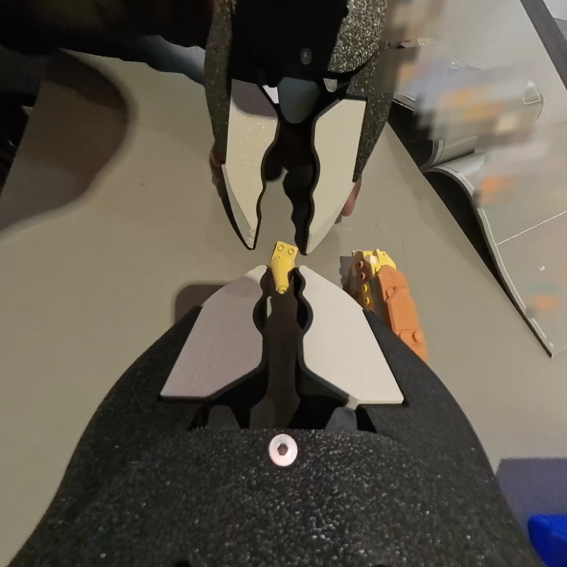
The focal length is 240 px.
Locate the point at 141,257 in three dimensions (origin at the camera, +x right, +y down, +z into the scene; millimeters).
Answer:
(-97, -18, 162)

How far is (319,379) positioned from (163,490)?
42mm

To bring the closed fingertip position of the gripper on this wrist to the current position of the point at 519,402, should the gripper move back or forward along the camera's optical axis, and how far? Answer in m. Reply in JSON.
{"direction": "forward", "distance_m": 0.028}

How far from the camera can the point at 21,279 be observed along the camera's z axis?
14.7 cm

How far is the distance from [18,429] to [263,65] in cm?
23.0

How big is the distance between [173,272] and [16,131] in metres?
0.169

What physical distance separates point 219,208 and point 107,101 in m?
0.133

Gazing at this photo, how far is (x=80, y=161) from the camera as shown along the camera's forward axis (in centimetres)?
17.6

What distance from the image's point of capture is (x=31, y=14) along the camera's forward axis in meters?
0.178

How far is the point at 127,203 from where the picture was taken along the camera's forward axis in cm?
17.2

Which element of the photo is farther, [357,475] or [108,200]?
[108,200]

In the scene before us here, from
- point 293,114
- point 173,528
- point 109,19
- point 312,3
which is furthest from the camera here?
point 109,19

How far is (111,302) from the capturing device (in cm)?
15.1

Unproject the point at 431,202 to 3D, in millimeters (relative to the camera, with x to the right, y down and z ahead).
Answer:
(134, -73, 216)

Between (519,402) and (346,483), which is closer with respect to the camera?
(346,483)

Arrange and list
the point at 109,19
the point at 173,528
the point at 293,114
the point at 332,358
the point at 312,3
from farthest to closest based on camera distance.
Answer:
1. the point at 109,19
2. the point at 293,114
3. the point at 312,3
4. the point at 332,358
5. the point at 173,528

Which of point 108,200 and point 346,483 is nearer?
point 346,483

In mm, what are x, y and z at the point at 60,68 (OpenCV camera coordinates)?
(-185, -178, 197)

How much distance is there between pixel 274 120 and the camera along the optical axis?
0.130 meters

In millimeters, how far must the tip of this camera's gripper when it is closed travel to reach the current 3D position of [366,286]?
53

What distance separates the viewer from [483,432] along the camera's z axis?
0.531 ft

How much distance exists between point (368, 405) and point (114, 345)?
0.149 metres

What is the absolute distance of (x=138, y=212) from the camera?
6.76 inches

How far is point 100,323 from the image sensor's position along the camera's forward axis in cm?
14.7

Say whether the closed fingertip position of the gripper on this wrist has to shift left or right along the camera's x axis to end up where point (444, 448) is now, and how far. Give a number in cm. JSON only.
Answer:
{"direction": "right", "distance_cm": 3.7}

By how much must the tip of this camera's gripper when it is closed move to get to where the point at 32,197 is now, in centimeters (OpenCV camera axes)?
(-17.2, -5.1, 1.8)

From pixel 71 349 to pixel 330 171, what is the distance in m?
0.186
